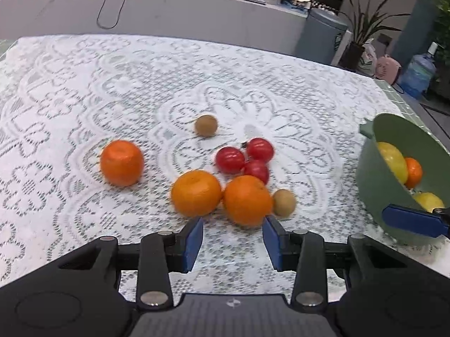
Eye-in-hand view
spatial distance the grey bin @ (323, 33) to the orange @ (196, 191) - 58.8 inches
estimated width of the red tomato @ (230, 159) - 1.2 inches
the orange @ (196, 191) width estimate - 1.7 inches
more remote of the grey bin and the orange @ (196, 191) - the grey bin
